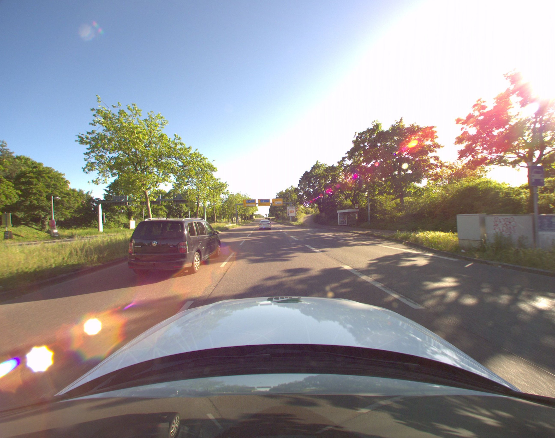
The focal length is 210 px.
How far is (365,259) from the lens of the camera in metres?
7.35

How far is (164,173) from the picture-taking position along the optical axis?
19.6 m

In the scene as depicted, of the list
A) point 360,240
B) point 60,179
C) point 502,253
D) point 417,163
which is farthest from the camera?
point 60,179

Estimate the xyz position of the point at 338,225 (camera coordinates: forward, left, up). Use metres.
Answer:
(32.03, -8.86, -1.26)

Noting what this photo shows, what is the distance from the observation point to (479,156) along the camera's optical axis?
12675 mm

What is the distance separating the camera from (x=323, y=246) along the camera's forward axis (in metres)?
11.2

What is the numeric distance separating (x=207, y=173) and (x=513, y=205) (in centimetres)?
3182

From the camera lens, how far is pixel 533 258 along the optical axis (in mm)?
5736

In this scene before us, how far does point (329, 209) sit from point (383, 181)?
14.3m

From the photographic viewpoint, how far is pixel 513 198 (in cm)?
1218

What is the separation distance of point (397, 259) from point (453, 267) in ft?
5.12

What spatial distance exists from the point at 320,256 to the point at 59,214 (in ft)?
177

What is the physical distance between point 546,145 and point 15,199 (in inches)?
2115

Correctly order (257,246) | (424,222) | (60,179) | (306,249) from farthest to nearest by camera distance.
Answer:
(60,179), (424,222), (257,246), (306,249)

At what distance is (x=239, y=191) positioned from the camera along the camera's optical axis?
7843 centimetres

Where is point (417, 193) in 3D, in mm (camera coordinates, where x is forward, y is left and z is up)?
(20710, -13568, 2359)

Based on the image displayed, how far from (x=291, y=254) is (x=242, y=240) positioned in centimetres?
688

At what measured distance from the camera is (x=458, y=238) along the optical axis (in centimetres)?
843

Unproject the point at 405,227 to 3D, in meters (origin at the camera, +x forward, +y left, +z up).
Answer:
(18.27, -10.90, -0.81)

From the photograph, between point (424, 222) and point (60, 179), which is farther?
point (60, 179)

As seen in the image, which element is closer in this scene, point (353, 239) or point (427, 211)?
point (353, 239)

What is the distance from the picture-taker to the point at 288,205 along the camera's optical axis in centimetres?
6507

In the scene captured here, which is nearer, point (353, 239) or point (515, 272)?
point (515, 272)
